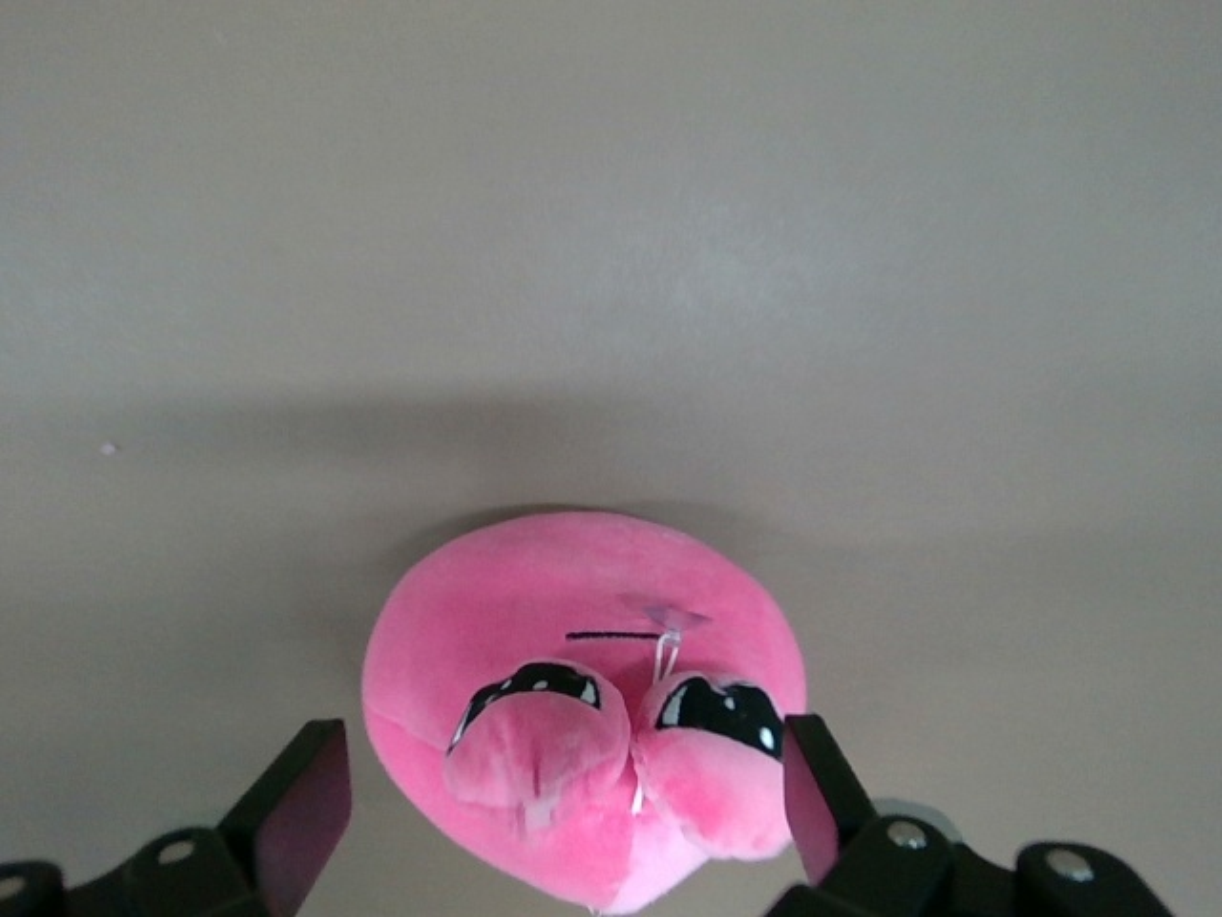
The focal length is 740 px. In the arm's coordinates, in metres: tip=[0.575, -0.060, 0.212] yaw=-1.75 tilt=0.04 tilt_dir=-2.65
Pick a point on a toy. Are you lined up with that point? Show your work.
Toy: pixel (583, 736)
Spot straight below the gripper: (577, 570)
Error right in the picture ≈ 0.003 m
Error up in the picture ≈ -0.028 m
Picture right, in the arm's axes = (cos(yaw), sin(yaw)) = (cos(-1.75), sin(-1.75)) = (-0.178, -0.984)
Picture up, in the arm's axes = (-sin(yaw), cos(yaw)) = (0.984, -0.178)
Move = error right × picture right + error up × picture up = 0.003 × (-0.178, -0.984) + (-0.028) × (0.984, -0.178) = (-0.028, 0.002) m
New position = tip + move = (0.575, -0.060) + (-0.028, 0.002) = (0.547, -0.058) m
Distance to move = √((-0.028)² + 0.002²) = 0.028 m
Lined up (within 0.02 m)? 0.028 ≥ 0.02, so no
